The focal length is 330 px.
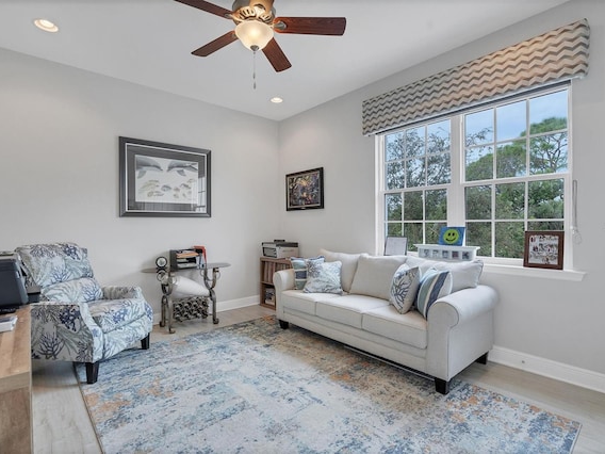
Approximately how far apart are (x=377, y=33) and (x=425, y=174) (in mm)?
1433

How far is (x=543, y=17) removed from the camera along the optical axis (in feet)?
8.35

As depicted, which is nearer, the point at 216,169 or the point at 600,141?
the point at 600,141

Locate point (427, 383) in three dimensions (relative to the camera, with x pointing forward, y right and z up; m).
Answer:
(2.41, 0.92, -1.15)

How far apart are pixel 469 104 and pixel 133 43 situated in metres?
3.05

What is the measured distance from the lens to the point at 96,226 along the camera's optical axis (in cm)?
352

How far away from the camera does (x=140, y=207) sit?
3.80 metres

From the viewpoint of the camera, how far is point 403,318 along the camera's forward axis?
2.52 meters

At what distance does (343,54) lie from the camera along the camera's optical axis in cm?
313

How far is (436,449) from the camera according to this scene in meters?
1.73

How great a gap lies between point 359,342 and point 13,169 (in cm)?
356

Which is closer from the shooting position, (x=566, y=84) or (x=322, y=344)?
(x=566, y=84)

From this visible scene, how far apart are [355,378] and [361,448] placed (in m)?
0.75

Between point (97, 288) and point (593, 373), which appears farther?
point (97, 288)

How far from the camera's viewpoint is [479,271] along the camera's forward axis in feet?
8.94

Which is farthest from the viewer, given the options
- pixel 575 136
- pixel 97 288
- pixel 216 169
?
pixel 216 169

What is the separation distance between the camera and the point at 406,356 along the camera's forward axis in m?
2.45

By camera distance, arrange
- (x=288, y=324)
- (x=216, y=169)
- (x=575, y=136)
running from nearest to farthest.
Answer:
(x=575, y=136)
(x=288, y=324)
(x=216, y=169)

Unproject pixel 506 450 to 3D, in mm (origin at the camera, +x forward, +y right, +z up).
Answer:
(1722, 1070, -1171)

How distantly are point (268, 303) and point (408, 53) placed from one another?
3516 millimetres

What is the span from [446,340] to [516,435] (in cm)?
59

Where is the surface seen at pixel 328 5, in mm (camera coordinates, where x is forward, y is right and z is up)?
(2433, 193, 1644)

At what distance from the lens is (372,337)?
8.80 feet
